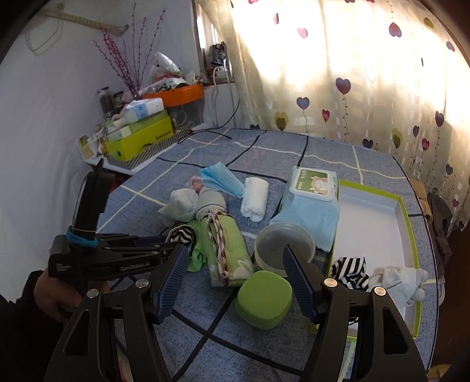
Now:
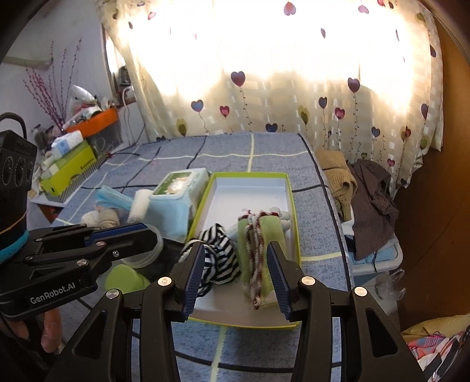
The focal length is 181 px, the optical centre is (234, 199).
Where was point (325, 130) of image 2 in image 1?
[412, 158]
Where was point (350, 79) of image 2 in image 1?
[437, 113]
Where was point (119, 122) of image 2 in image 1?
[204, 101]
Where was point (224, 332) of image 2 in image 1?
[353, 347]
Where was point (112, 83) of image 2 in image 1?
[201, 59]
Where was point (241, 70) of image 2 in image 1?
[347, 79]
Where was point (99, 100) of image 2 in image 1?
[183, 74]
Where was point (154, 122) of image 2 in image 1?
[251, 108]
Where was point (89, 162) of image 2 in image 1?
[166, 134]
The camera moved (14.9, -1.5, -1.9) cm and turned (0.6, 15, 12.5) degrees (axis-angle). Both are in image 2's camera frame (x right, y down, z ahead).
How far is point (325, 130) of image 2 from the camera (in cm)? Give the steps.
In image 1: (412, 158)
Lens distortion: too large to triangulate
Estimated depth ≈ 60.6 cm
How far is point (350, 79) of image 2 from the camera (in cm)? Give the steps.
In image 1: (437, 113)
Lens distortion: too large to triangulate
Estimated depth ≈ 48.3 cm
